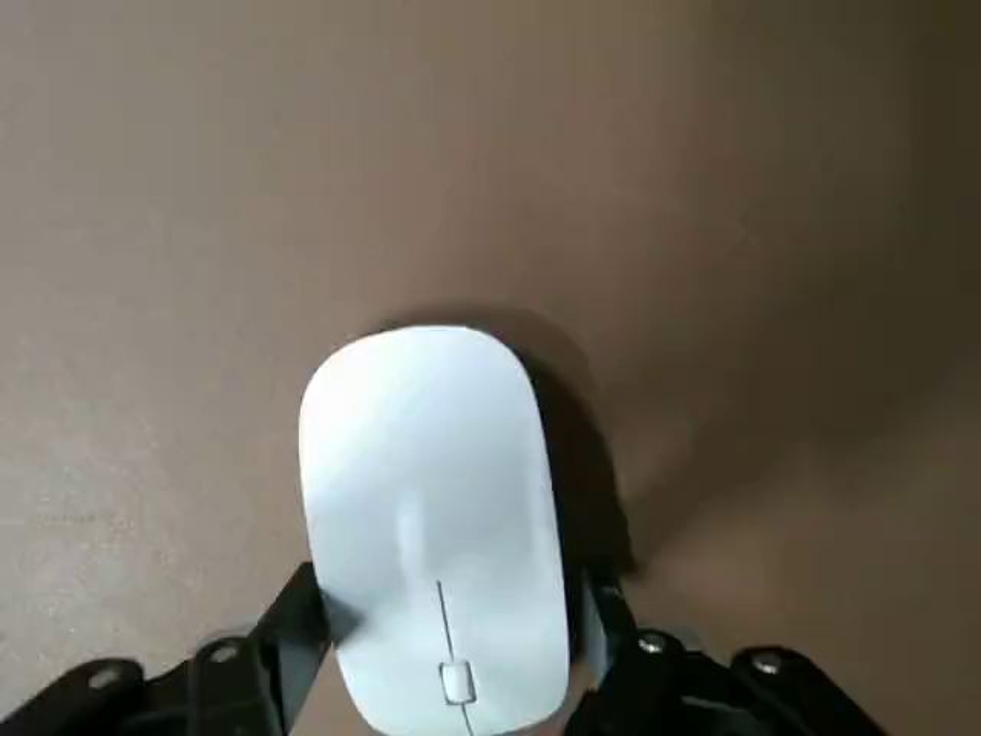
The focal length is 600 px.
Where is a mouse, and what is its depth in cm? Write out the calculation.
Location: (426, 479)
Edges: (311, 550), (555, 515)
Size in the image = √((555 − 311)² + (550 − 515)²) = 246 px
Real size ≈ 5.7 cm
Depth = focal length × real size ÷ size in the image = 600 × 5.7 ÷ 246 = 13.9 cm
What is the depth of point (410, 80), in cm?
13.8
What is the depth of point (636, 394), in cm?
15.2
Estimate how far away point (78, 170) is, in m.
0.140
